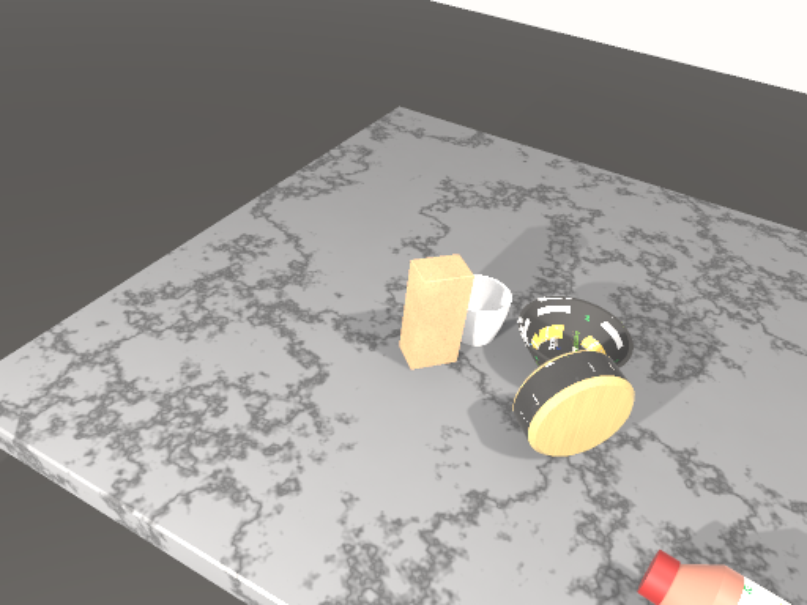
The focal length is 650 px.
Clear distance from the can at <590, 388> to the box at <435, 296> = 0.083 m
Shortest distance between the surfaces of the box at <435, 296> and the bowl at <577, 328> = 0.047 m
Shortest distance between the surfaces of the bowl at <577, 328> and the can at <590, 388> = 0.008 m
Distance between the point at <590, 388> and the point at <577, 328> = 0.148 m
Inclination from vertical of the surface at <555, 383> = 51°
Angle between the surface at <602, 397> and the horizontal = 90°
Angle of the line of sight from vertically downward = 51°
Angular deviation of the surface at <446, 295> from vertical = 0°
